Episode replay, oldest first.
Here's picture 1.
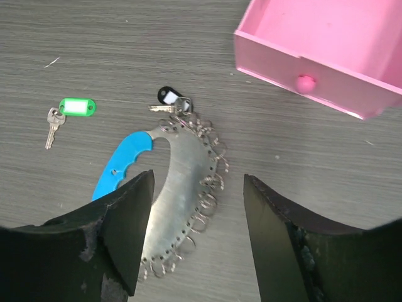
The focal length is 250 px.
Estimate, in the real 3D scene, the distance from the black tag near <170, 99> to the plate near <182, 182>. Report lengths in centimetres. 9.7 cm
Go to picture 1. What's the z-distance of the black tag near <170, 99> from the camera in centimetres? 28.7 cm
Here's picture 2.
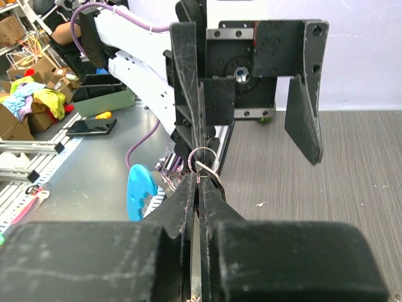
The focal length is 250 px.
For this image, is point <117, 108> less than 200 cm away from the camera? yep
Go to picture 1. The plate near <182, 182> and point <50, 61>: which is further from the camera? point <50, 61>
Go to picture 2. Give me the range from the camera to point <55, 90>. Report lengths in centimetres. 250.1 cm
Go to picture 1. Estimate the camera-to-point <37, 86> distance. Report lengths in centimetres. 31.7 cm
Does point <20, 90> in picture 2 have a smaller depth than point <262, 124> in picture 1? nope
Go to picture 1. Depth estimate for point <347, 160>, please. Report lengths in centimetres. 25.5 cm
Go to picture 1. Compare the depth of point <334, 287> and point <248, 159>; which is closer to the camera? point <334, 287>
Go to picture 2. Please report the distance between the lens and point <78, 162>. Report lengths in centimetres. 70.8 cm
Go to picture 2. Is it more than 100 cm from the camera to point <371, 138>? nope
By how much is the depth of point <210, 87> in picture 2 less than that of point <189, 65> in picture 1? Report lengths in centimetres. 5.0 cm
